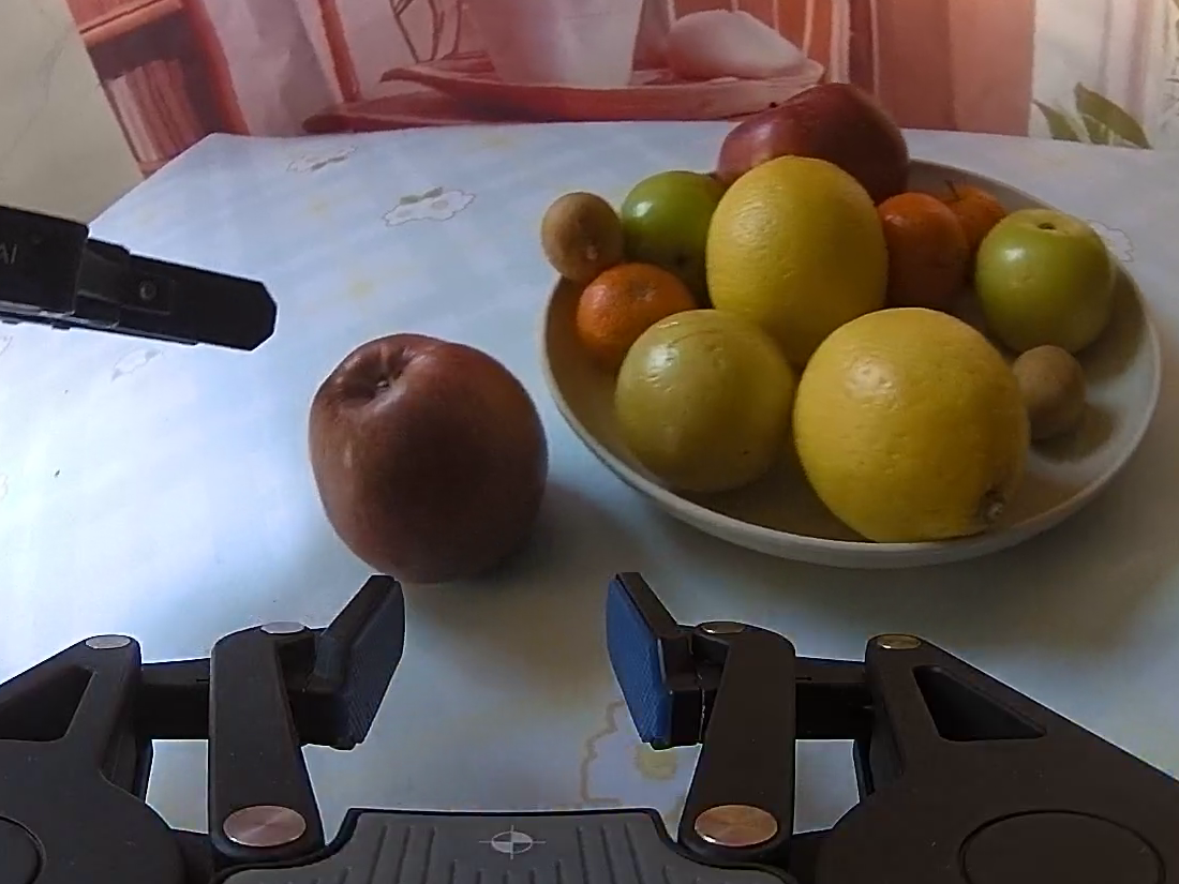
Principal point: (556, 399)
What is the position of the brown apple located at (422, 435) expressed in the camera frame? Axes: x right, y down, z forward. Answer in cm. (-1.9, 0.7, 18.2)
